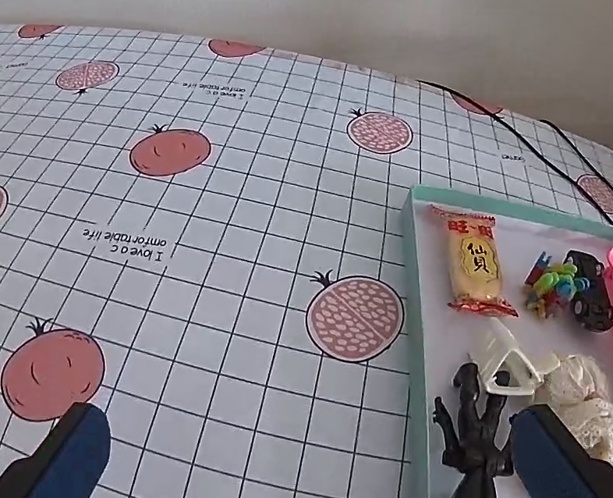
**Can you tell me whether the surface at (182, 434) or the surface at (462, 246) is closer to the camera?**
The surface at (182, 434), by the look of it.

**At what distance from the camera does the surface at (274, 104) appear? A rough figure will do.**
It's roughly 47cm from the lens.

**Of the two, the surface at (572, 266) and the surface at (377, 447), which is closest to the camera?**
Closer: the surface at (377, 447)

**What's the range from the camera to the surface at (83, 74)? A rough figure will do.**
Maybe 47cm.

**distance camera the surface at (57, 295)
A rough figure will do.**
About 30cm from the camera.

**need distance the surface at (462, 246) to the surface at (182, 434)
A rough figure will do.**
I'd say 23cm.

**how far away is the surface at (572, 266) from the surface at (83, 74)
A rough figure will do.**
The distance is about 52cm.

